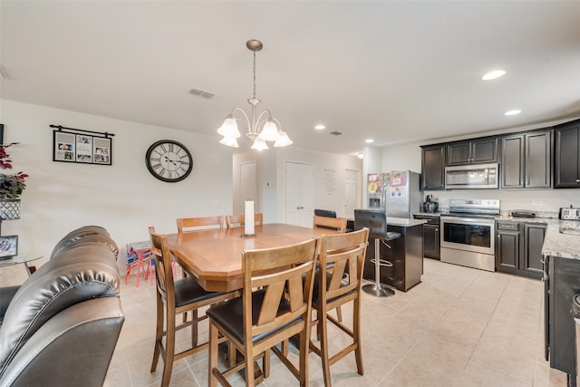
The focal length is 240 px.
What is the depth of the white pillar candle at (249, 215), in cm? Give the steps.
Endpoints: (249, 199), (249, 236)
Real size ~ 30.1 cm
Size in pixels = 236 - 199 = 37 px
Depth = focal length * real size / size in pixels = 240 * 30.1 / 37 = 195.2 cm
